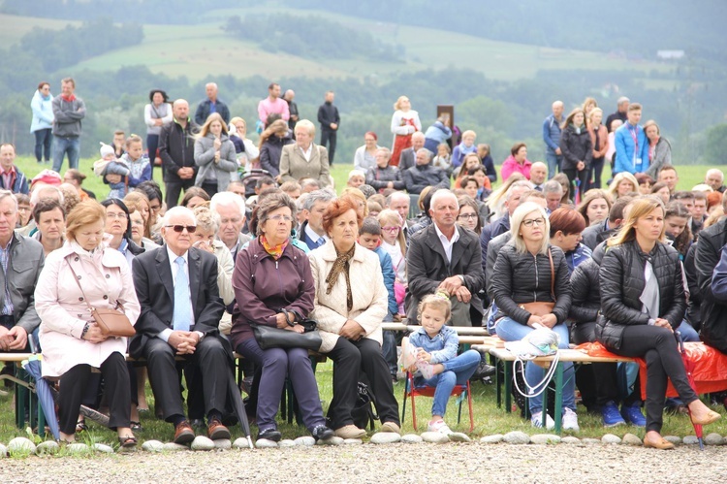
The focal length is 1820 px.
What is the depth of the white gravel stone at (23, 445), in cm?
1182.7
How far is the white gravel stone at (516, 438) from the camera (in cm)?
1271.4
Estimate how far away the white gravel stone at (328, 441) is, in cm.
1249.0
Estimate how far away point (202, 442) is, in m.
12.118
